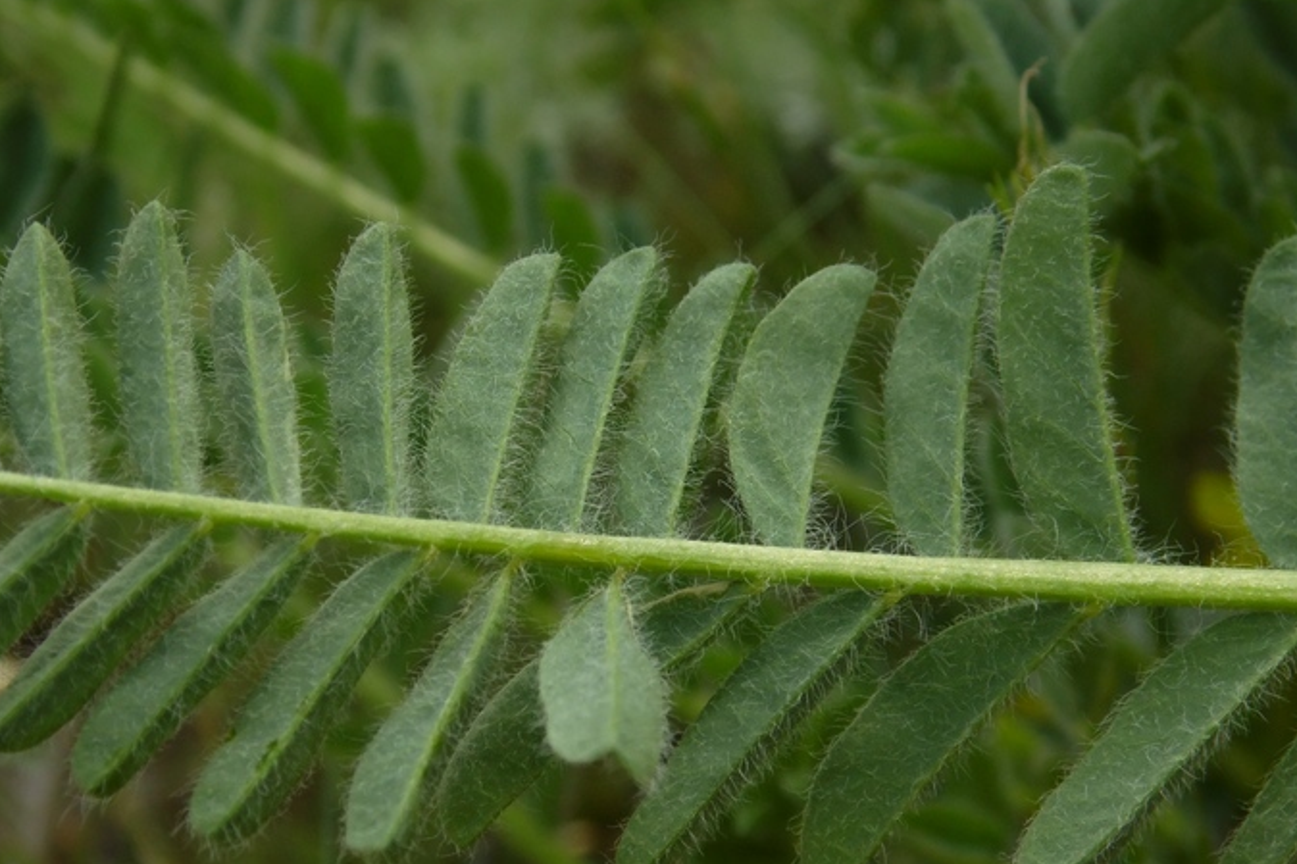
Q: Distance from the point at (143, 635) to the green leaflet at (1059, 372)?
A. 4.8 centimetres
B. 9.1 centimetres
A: A
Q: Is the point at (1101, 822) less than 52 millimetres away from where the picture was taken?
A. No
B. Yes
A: A
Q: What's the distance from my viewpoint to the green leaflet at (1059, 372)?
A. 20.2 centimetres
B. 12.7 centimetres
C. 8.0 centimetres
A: B
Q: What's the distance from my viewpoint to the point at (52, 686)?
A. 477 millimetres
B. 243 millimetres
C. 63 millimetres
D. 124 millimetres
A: D
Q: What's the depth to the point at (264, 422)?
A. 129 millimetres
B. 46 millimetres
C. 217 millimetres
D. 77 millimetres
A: A
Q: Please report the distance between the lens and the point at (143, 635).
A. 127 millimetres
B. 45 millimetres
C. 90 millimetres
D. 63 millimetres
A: A
